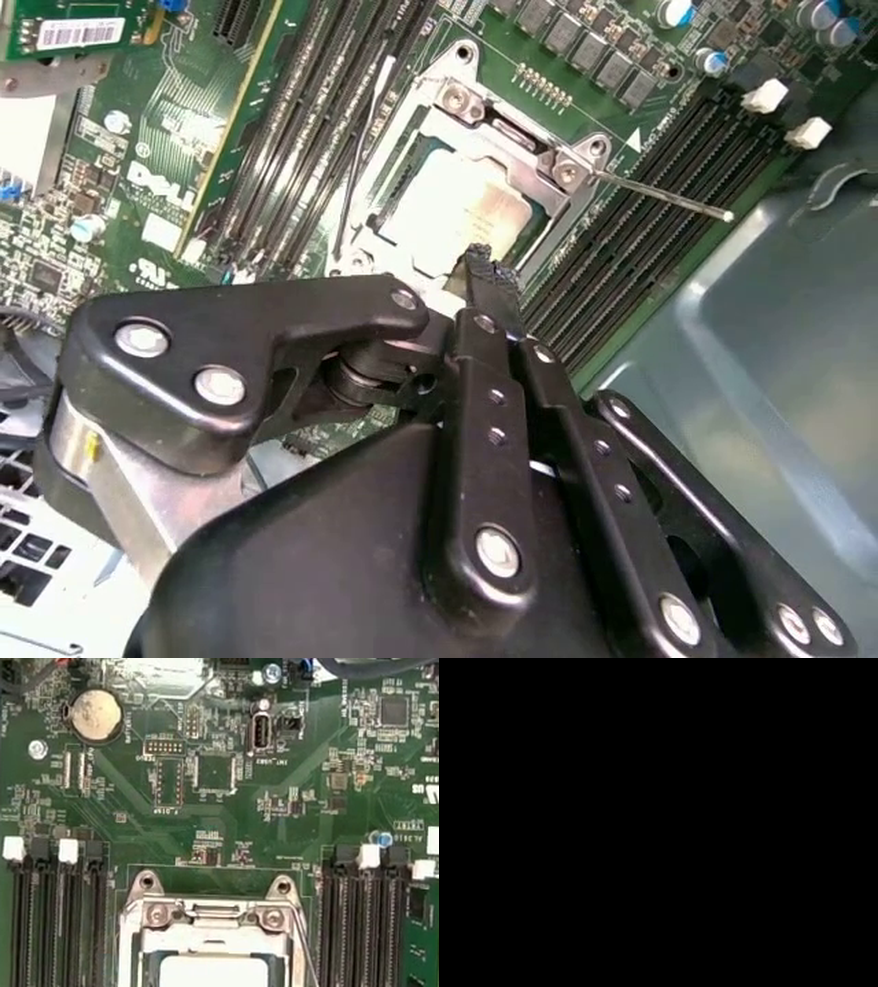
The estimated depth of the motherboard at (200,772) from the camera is 218 mm.
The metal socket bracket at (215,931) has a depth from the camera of 209 mm.
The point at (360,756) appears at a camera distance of 225 mm.
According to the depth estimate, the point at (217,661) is 220 mm from the camera.
